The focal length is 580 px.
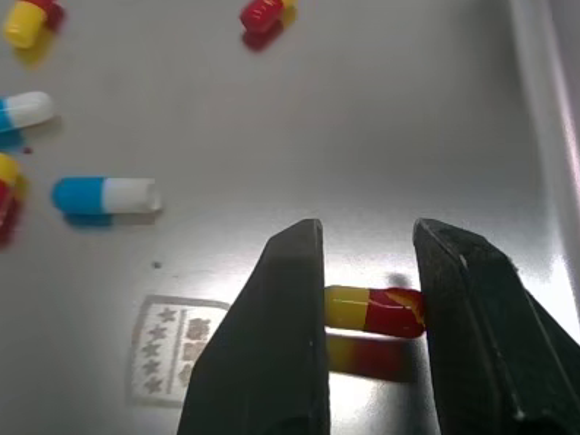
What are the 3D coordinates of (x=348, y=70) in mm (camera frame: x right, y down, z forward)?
(15, -37, 142)

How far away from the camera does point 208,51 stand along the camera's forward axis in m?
0.145

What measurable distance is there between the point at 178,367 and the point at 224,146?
50mm

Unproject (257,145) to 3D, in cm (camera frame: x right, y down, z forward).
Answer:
(-0.7, -1.7, 13.2)

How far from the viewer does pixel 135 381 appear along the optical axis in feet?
0.356

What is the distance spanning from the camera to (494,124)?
0.436ft

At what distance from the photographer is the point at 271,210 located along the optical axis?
12.4cm

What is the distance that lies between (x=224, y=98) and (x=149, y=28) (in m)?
0.031

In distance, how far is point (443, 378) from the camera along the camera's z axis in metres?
0.083

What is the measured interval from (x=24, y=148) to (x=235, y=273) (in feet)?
0.191

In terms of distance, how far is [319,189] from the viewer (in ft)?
0.414

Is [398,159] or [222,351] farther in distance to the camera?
[398,159]

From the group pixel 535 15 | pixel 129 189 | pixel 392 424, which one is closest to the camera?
pixel 392 424

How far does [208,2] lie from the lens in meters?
0.154

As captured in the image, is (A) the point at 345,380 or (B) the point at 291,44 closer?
(A) the point at 345,380

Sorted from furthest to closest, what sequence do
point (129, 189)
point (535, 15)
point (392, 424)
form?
point (535, 15), point (129, 189), point (392, 424)

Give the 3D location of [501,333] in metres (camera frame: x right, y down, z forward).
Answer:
(0.025, 0.013, 0.066)

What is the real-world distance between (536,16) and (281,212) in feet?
0.287

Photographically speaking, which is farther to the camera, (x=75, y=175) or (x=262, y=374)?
(x=75, y=175)

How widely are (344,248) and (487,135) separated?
4.5cm

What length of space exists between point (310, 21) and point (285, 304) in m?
0.099

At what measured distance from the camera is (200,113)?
13.6cm

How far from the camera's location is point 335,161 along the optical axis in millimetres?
129
